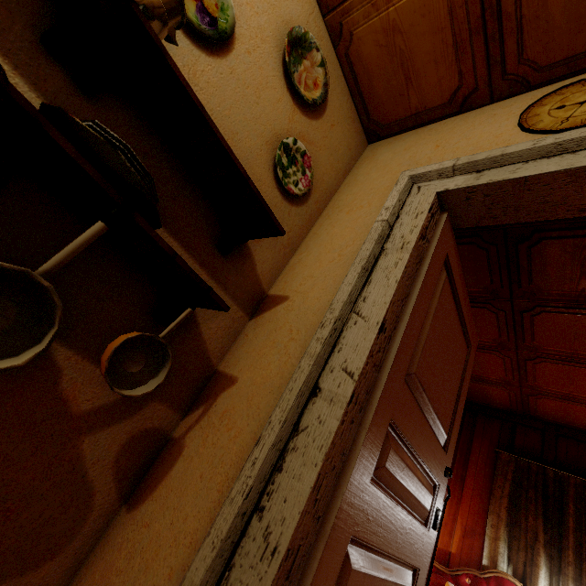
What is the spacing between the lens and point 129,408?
3.44 ft

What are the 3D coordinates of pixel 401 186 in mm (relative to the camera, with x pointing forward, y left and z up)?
(1467, -543, 534)

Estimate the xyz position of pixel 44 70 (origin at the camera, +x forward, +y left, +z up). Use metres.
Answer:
(0.84, 0.71, 0.64)

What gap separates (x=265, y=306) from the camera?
144 centimetres

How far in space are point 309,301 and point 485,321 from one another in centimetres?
259

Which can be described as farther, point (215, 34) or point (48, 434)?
point (215, 34)

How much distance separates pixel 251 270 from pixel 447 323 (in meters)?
1.01

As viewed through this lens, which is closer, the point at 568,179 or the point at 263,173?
the point at 568,179

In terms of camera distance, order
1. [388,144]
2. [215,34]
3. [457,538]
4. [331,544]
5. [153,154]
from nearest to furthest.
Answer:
[331,544], [153,154], [215,34], [388,144], [457,538]

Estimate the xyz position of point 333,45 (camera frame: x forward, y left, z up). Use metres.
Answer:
(1.81, -0.25, 1.53)

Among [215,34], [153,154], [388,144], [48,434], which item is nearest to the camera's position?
[48,434]

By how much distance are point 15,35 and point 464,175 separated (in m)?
1.64

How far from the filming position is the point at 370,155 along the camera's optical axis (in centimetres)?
203

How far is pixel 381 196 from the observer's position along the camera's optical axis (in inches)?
62.5

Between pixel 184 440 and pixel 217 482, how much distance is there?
260mm

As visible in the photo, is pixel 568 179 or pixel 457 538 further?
pixel 457 538

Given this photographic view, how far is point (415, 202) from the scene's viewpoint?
139 centimetres

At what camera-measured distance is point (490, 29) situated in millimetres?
1443

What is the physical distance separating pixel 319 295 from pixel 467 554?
427 cm

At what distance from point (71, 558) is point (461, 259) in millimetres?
2960

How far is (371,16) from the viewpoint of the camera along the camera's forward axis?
1621 mm

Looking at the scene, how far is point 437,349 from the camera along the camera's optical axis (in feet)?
4.51

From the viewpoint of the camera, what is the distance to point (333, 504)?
819mm
